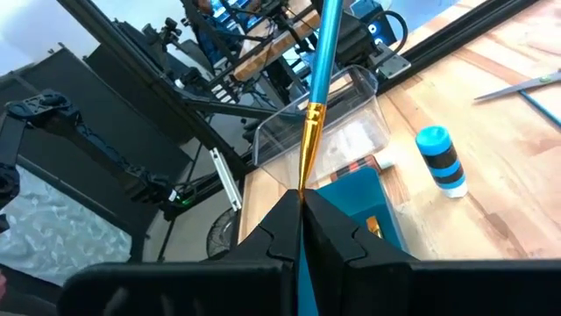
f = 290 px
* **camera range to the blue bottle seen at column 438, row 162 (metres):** 0.31
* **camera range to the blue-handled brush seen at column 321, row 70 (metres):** 0.10
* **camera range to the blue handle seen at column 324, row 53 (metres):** 0.10
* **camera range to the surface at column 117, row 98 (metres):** 3.06
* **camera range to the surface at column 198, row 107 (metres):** 0.61
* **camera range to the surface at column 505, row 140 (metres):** 0.36
